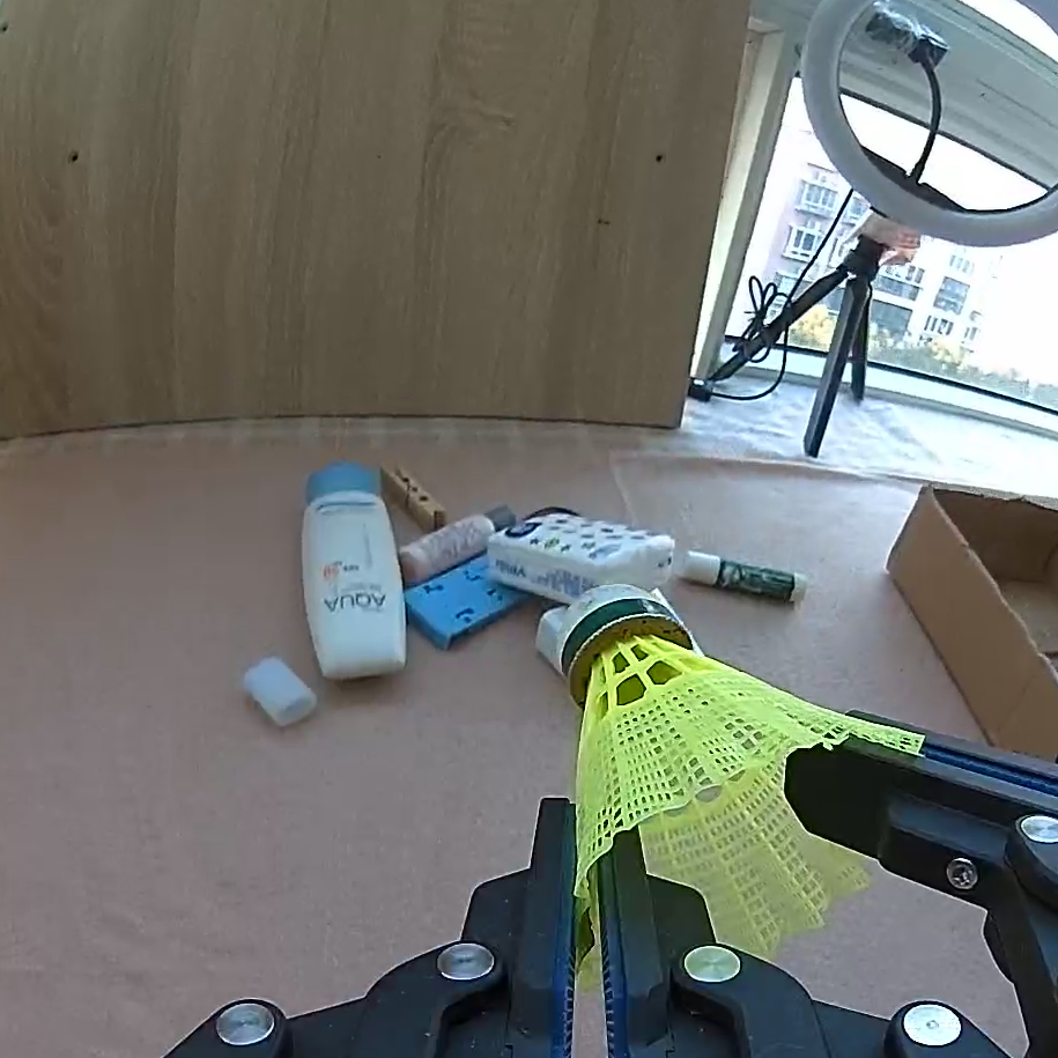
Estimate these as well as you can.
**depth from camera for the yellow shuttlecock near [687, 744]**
Approximately 11.7 cm

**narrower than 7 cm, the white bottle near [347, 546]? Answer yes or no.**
Yes

